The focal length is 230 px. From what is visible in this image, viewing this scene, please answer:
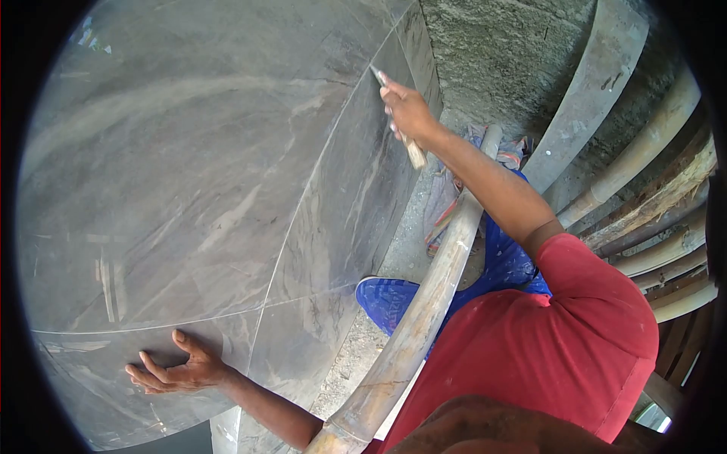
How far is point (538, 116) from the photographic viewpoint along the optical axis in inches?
22.78

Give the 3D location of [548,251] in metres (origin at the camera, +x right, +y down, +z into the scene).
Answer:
(0.231, 0.031, 0.237)

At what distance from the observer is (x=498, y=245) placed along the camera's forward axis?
0.546 meters

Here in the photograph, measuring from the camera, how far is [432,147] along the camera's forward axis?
0.334m

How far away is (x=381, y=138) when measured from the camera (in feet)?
1.645

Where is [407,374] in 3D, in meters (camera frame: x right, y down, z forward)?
(0.050, 0.199, 0.266)

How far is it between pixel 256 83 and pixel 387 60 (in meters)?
0.306

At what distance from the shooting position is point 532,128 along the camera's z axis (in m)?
0.670

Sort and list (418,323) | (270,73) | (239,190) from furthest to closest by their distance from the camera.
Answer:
(418,323), (239,190), (270,73)

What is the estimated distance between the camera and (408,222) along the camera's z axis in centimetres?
92.1

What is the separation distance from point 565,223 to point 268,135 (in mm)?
727

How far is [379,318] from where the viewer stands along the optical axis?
2.292ft

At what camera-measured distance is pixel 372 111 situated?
0.423 m

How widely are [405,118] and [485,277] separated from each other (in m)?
0.450

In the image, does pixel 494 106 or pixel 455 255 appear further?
pixel 494 106

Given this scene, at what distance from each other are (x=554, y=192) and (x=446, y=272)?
2.493ft

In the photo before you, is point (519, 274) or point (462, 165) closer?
point (462, 165)

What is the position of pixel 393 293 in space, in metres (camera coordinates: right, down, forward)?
(0.070, 0.206, 0.698)

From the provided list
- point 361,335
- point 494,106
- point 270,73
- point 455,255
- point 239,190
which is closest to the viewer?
point 270,73

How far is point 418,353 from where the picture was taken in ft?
0.938

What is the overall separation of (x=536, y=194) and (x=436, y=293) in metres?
0.225

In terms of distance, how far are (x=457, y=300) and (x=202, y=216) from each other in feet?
1.911

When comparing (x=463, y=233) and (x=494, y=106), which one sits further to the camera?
(x=494, y=106)
